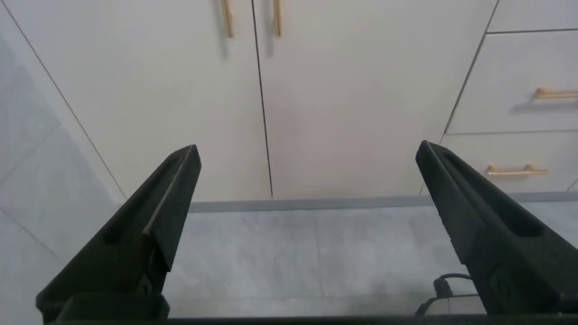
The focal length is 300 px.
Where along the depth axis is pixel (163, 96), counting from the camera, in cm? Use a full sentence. From the lens, pixel (163, 96) is about 56.4 cm away.
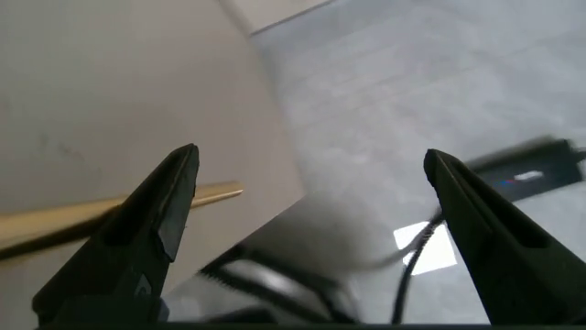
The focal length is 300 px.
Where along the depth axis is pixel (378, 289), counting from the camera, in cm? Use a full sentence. From the lens, pixel (378, 289) is about 71.2 cm away.
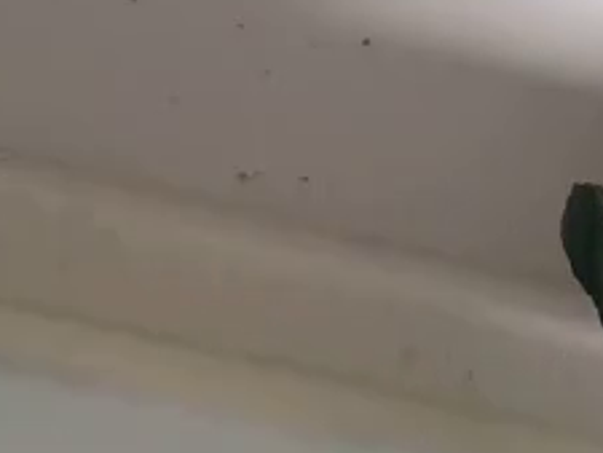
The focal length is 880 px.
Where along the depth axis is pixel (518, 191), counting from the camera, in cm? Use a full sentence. From the lens, pixel (518, 191) is about 30.0 cm away.
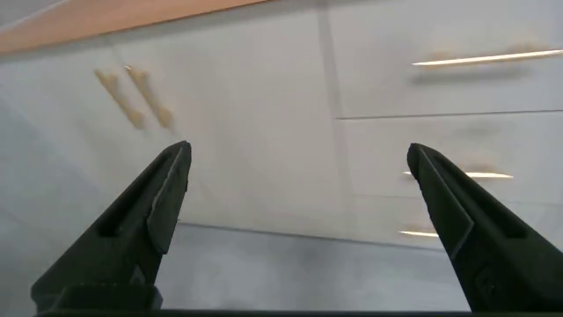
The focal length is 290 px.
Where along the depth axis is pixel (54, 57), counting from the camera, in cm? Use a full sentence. From the lens, pixel (54, 57) is about 58.0 cm away.
